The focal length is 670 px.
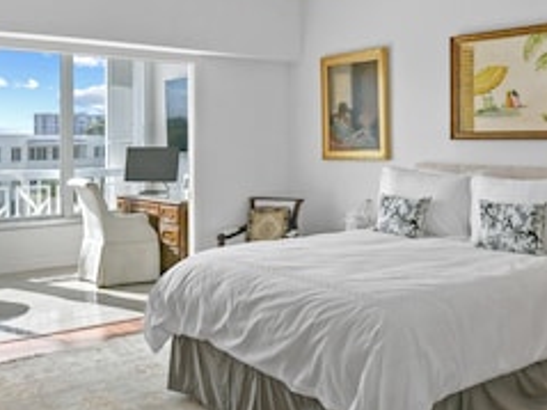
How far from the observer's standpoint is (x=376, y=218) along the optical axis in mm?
4812

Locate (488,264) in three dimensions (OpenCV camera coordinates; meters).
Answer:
(1.09, 0.29, 3.45)

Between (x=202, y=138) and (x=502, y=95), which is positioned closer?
(x=502, y=95)

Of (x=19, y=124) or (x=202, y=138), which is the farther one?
(x=19, y=124)

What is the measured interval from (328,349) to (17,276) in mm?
5255

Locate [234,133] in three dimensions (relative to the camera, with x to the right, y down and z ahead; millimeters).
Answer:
(-347, -650, 5980)

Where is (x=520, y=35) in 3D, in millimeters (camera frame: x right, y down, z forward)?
(1633, -1127, 4352)

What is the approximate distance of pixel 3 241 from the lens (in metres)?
7.09

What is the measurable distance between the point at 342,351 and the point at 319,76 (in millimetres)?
3646

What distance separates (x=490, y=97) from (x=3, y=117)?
5.14 meters

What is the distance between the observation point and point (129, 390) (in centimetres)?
382

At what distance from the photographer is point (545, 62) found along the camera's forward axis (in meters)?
4.25

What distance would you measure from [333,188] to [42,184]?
350 centimetres

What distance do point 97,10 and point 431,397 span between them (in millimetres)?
3571

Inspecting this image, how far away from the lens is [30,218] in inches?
291

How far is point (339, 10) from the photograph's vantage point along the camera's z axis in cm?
564

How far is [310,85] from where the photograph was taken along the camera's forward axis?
237 inches

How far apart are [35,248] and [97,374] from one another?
3605mm

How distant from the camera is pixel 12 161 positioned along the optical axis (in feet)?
24.1

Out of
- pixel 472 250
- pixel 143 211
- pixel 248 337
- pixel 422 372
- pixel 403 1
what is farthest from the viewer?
pixel 143 211

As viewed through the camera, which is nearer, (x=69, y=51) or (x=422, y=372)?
(x=422, y=372)

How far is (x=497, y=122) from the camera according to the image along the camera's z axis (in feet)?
14.9

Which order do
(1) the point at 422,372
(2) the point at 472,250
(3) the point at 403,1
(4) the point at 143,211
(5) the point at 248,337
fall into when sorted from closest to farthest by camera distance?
(1) the point at 422,372, (5) the point at 248,337, (2) the point at 472,250, (3) the point at 403,1, (4) the point at 143,211
